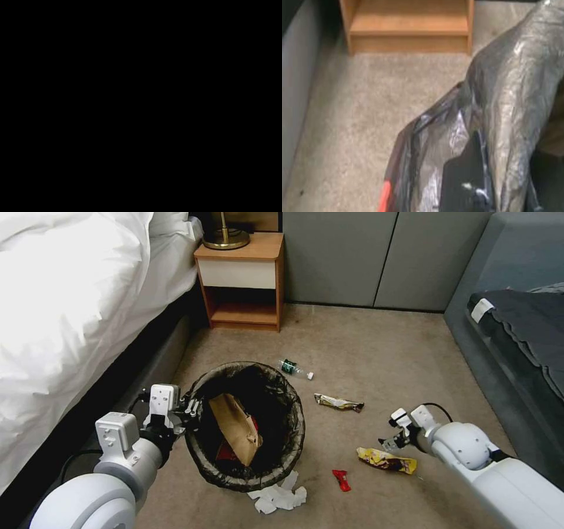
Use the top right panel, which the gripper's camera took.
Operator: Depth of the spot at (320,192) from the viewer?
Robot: About 0.710 m
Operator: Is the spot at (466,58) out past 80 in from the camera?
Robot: No
